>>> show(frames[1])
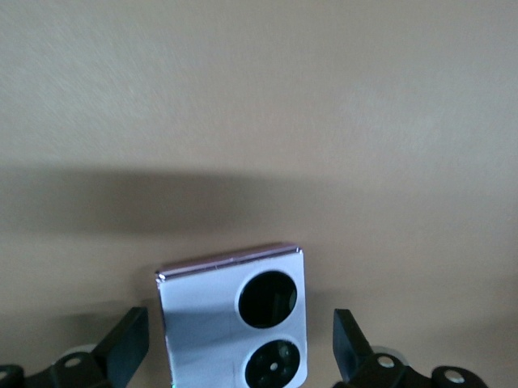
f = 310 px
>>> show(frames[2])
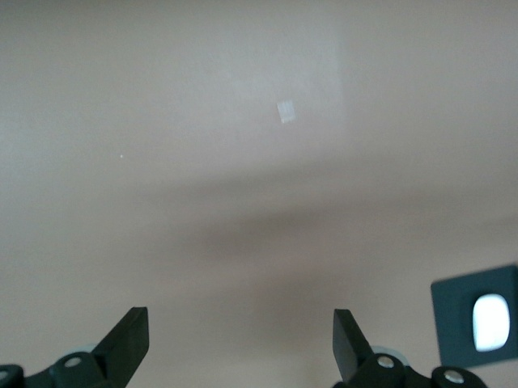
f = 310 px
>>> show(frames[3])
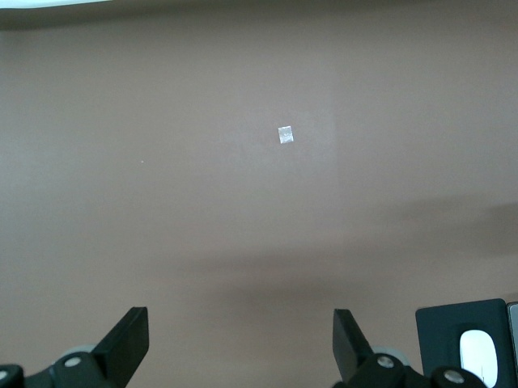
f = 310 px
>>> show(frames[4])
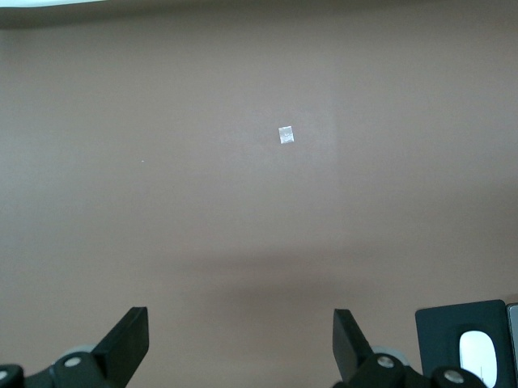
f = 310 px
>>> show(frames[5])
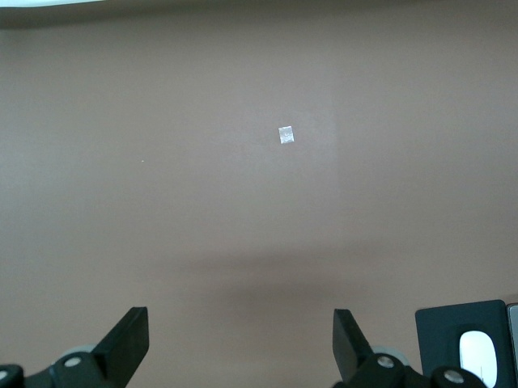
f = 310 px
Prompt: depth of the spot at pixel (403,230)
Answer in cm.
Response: 57.6

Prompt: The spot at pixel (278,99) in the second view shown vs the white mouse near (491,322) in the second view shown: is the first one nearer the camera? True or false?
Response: true

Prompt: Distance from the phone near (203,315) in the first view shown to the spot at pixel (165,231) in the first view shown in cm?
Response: 4.4

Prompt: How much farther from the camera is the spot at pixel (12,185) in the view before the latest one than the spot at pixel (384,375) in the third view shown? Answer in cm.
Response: 52.3

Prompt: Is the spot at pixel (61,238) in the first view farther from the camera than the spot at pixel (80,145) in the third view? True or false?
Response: false

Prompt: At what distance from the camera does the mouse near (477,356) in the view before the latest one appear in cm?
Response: 56.7

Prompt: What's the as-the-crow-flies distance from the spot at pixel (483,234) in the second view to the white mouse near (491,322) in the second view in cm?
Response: 17.3

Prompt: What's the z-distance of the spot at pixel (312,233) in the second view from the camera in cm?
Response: 54.7

